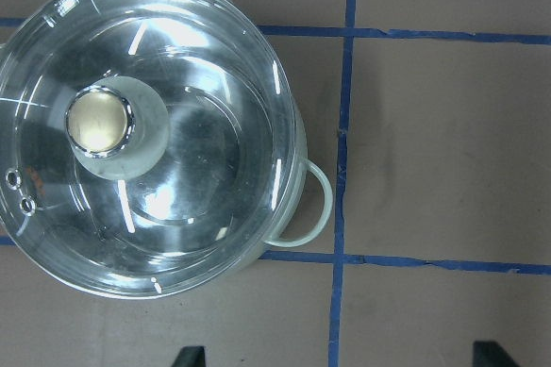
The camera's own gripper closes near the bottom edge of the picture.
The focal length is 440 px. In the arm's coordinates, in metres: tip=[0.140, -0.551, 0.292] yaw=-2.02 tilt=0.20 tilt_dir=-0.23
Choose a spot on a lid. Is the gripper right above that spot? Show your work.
Lid: at (147, 109)
Spot straight below the gripper: (330, 279)
Gap right in the picture ≈ -0.119 m
Gap up in the picture ≈ 0.129 m
Picture right, in the arm's axes = (cos(yaw), sin(yaw)) = (cos(-2.02), sin(-2.02)) = (-0.434, -0.901)
Picture up, in the arm's axes = (-sin(yaw), cos(yaw)) = (0.901, -0.434)
Move = gap right × picture right + gap up × picture up = -0.119 × (-0.434, -0.901) + 0.129 × (0.901, -0.434) = (0.168, 0.051) m
Goal = tip + move = (0.140, -0.551) + (0.168, 0.051) = (0.308, -0.500) m
Length of the move = √(0.168² + 0.051²) = 0.176 m
Lined up (within 0.02 m)? 0.176 ≥ 0.02, so no
